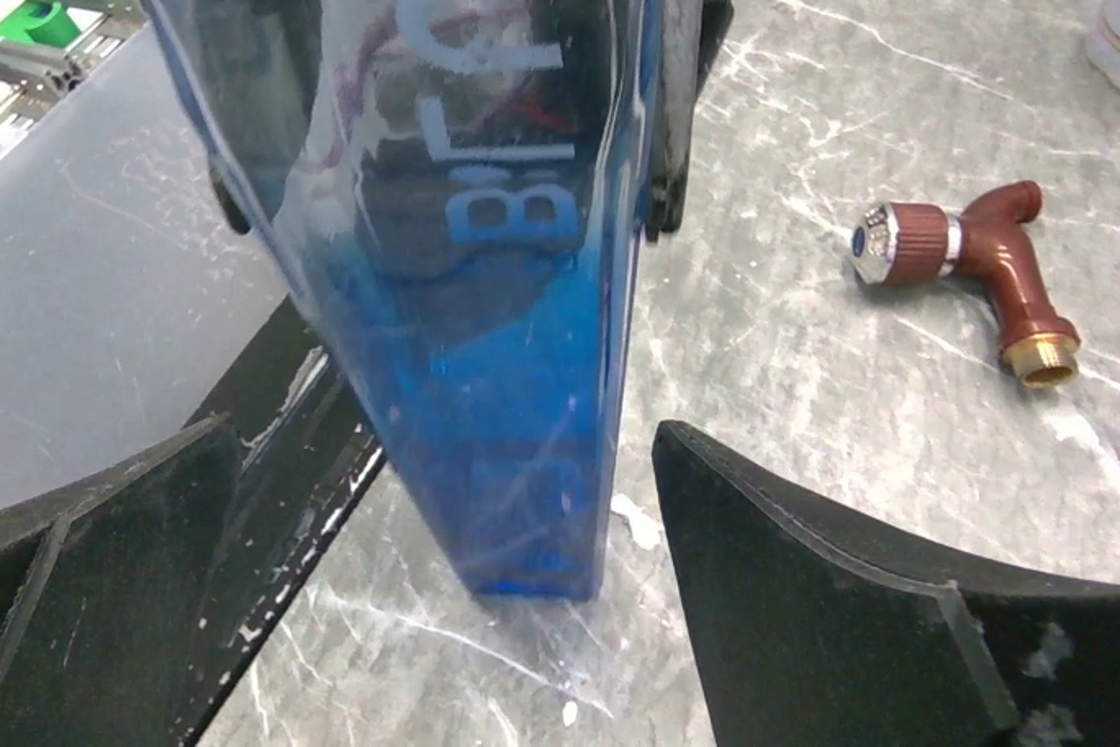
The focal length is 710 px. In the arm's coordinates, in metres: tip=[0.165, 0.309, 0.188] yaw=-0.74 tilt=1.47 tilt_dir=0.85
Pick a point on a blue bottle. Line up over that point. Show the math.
Blue bottle: at (415, 95)
Where the gripper would land: (563, 634)
Offset right in the picture: about 0.017 m, after correcting for the viewing angle (in raw pixels, the point is left of the landing spot)
Offset up in the picture: about 0.014 m
Picture right, in the arm's axes = (cos(yaw), sin(yaw)) = (cos(-0.74), sin(-0.74)) = (0.738, -0.674)
Picture up, in the arm's axes = (-sin(yaw), cos(yaw)) = (0.674, 0.738)
Move = offset right * picture right + offset up * picture up = 0.017 * (0.738, -0.674) + 0.014 * (0.674, 0.738) = (0.022, -0.001) m
Target = tip + move = (0.165, 0.309) + (0.022, -0.001) = (0.187, 0.308) m
Distance to move = sqrt(0.022^2 + (-0.001)^2) = 0.022 m
Already lined up (within 0.02 m)? 0.022 >= 0.02, so no
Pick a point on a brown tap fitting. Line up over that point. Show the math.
Brown tap fitting: at (917, 243)
Where the gripper would land: (563, 634)
Offset right in the picture: about 0.175 m
Offset up in the picture: about 0.148 m
Picture right, in the arm's axes = (cos(yaw), sin(yaw)) = (cos(-0.74), sin(-0.74)) = (0.738, -0.674)
Picture up, in the arm's axes = (-sin(yaw), cos(yaw)) = (0.674, 0.738)
Move = offset right * picture right + offset up * picture up = 0.175 * (0.738, -0.674) + 0.148 * (0.674, 0.738) = (0.229, -0.009) m
Target = tip + move = (0.165, 0.309) + (0.229, -0.009) = (0.394, 0.300) m
Distance to move = sqrt(0.229^2 + (-0.009)^2) = 0.229 m
Already lined up (within 0.02 m)? 0.229 >= 0.02, so no
